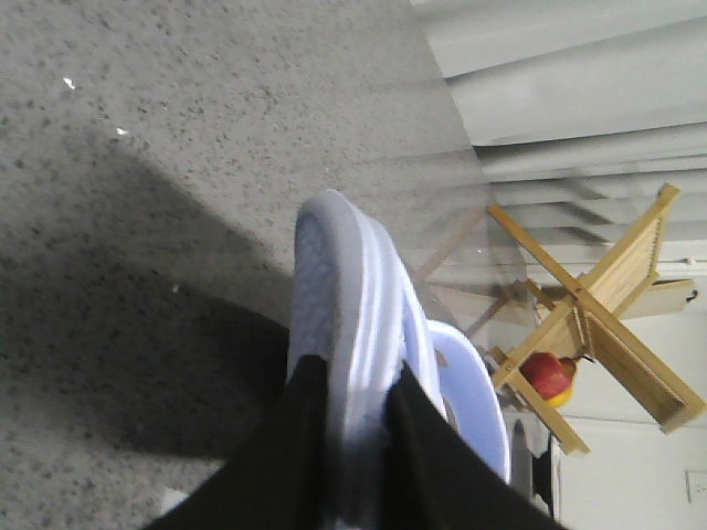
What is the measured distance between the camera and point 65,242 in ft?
0.599

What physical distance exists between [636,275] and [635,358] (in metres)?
0.343

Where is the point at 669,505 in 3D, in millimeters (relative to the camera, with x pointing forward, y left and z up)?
(1499, -863, -717)

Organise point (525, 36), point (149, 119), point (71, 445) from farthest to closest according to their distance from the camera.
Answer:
point (525, 36)
point (149, 119)
point (71, 445)

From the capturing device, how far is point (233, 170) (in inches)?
10.53

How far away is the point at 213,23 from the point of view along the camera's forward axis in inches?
10.20

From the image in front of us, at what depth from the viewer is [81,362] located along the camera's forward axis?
186 mm

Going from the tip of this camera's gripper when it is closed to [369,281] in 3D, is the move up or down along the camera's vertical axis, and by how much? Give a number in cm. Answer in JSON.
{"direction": "up", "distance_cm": 2.6}

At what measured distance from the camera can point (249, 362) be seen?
0.274 m

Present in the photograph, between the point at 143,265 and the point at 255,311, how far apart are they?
80 mm

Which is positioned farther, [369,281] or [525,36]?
[525,36]

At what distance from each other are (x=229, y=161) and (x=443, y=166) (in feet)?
1.381

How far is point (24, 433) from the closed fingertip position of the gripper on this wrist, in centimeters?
11.4

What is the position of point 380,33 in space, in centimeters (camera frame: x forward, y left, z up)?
(46.7, -2.2, 17.9)

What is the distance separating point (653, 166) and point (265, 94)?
79.3 cm

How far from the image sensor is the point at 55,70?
0.598ft

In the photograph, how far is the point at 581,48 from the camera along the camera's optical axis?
2.128ft

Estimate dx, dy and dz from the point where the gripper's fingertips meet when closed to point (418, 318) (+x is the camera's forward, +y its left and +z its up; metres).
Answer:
(0.016, -0.016, 0.015)

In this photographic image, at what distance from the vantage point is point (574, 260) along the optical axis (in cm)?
124.5

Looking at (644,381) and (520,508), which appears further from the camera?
(644,381)

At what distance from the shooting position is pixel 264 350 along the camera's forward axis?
286 millimetres

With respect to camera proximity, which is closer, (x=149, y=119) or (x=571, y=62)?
(x=149, y=119)

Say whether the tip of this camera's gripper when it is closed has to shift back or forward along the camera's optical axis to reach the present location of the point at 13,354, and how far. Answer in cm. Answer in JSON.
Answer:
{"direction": "forward", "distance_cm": 4.9}

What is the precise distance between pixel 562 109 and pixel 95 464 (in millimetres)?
694

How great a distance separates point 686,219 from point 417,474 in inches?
44.48

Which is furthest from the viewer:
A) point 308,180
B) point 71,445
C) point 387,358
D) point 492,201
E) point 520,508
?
point 492,201

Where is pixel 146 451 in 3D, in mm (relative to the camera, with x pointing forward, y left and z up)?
(210, 80, -80)
